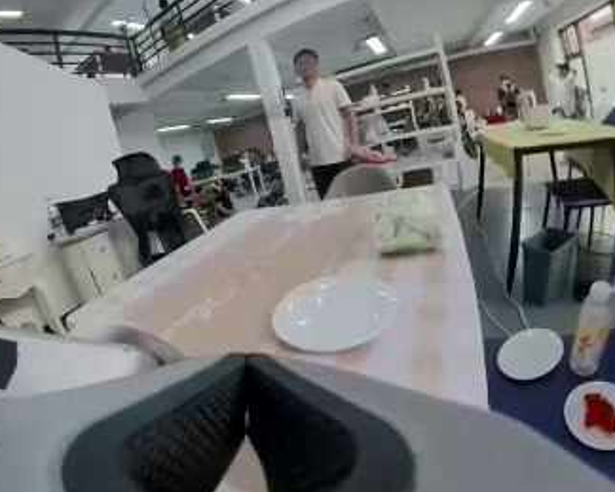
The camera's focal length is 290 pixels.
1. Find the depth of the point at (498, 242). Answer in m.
Maybe 1.95 m.
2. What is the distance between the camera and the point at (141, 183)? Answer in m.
Close to 1.47 m.
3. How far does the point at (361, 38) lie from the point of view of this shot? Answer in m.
That's 3.84 m.
